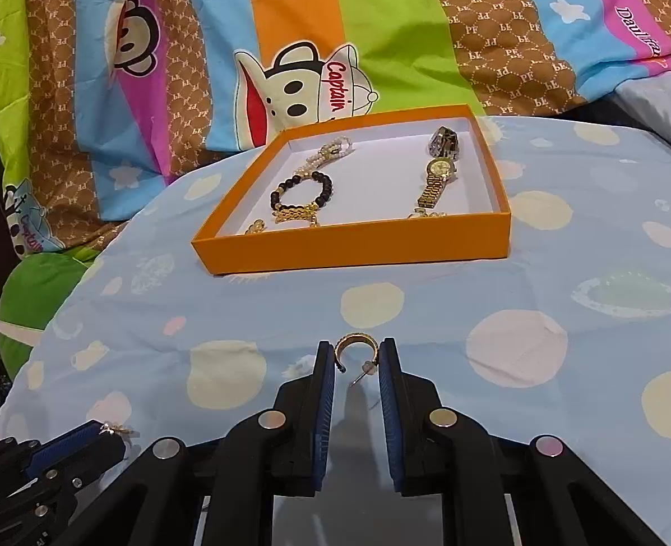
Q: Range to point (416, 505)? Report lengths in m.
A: It's roughly 0.107 metres from the lens.
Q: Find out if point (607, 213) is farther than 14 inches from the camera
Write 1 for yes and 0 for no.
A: 0
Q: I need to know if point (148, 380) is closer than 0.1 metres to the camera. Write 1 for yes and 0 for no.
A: 0
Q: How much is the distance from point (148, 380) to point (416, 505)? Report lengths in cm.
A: Estimated: 17.3 centimetres.
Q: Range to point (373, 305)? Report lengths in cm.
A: Somewhere near 18.6 centimetres.
